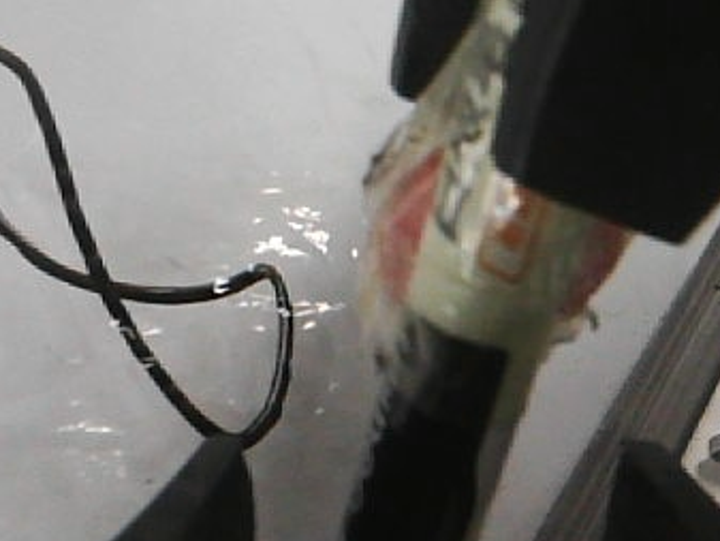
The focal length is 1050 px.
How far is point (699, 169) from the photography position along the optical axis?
0.090m

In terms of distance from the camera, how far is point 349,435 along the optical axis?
8.21 inches

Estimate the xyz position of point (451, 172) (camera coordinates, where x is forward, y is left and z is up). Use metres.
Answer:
(0.101, -0.009, 0.010)

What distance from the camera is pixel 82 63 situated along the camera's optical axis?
20.4cm

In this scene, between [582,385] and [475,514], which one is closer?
[475,514]

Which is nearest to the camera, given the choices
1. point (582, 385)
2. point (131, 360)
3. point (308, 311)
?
point (131, 360)

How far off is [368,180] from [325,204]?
105 millimetres

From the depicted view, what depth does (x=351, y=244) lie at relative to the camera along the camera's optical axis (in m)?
0.224

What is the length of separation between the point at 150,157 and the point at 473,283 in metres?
0.118

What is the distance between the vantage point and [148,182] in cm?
20.3

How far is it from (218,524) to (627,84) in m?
0.054

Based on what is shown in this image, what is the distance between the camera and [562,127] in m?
0.087

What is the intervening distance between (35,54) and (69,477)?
0.078 meters

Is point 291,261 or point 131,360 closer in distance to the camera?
point 131,360

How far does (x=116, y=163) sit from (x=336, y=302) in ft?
0.168

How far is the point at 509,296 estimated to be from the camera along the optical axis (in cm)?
10.1

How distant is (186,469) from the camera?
103 mm

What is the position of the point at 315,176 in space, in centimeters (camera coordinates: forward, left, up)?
(22.4, 1.0, 2.0)

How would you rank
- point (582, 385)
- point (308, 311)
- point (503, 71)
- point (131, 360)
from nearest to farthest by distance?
point (503, 71) < point (131, 360) < point (308, 311) < point (582, 385)

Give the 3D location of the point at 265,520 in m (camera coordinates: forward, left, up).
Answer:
(0.194, 0.017, -0.045)

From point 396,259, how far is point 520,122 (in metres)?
0.026

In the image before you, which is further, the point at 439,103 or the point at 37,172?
the point at 37,172

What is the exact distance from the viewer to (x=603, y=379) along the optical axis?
24.9cm
